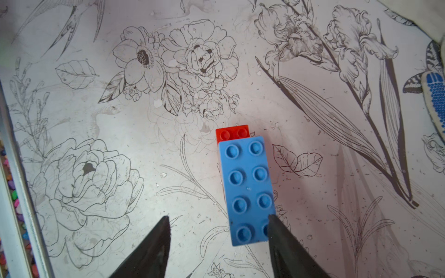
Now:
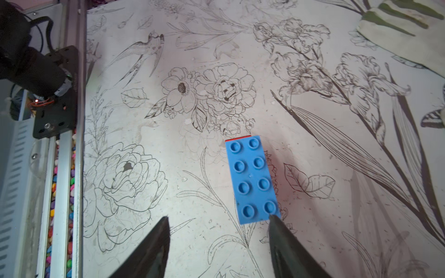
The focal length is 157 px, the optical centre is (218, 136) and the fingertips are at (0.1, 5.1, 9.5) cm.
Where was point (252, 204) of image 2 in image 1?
[249, 225]
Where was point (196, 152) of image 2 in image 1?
[173, 141]
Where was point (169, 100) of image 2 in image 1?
[128, 76]
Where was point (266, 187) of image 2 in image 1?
[267, 204]
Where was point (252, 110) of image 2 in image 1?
[235, 83]
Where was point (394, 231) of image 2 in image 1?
[371, 198]
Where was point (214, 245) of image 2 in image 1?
[206, 238]
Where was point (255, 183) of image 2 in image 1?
[254, 197]
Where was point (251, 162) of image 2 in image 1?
[251, 172]
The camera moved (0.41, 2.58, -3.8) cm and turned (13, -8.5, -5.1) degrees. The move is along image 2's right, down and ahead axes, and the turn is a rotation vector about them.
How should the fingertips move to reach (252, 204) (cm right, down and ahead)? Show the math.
Match in image 1: (249, 225)
Lens distortion: small
With the camera's turn undone = (249, 225) rotated by (-13, 8.5, 5.1) degrees = (271, 290)
Parallax in y = 290 - 204 = 86 px
Pixels from centre = 290 - 136 = 154 px
Depth = (focal length * move down - pixels from centre * move ahead) / parallax = (157 * 2.58 - 154 * (-3.8)) / 86 = (405.06 - (-585.2)) / 86 = 990.26 / 86 = 11.5 cm
Right of the camera: about 2.5 cm
Down from the camera: about 4.6 cm
Offset = (right, down, depth) - fingertips = (2.5, 4.6, 11.5) - (0.1, 5.1, 9.5) = (2.4, -0.5, 2.0) cm
Would closing now pinch that exact spot? no
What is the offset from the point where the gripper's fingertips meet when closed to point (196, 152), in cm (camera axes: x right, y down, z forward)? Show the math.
Match in image 1: (173, 141)
Lens distortion: small
With the camera's turn undone = (173, 141) rotated by (-13, 8.5, 5.1) degrees = (195, 174)
Parallax in y = 174 - 152 = 22 px
Pixels from centre = 174 - 136 = 38 px
Depth = (focal length * move down - pixels from centre * move ahead) / parallax = (157 * 2.58 - 38 * (-3.8)) / 22 = (405.06 - (-144.4)) / 22 = 549.46 / 22 = 25.0 cm
Right of the camera: about -3.6 cm
Down from the camera: about 2.4 cm
Offset = (right, down, depth) - fingertips = (-3.6, 2.4, 25.0) - (0.1, 5.1, 9.5) = (-3.7, -2.7, 15.5) cm
Would closing now pinch that exact spot? no
